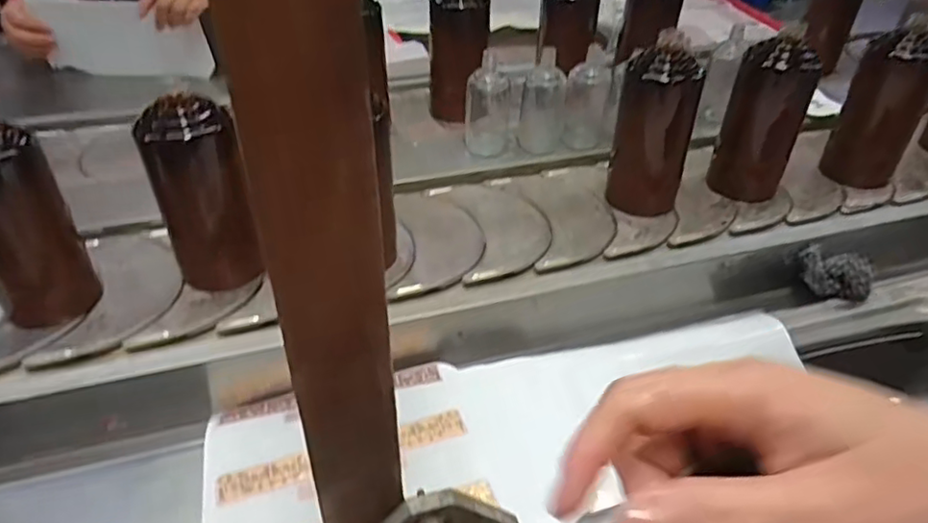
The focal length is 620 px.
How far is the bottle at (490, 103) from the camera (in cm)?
75.8
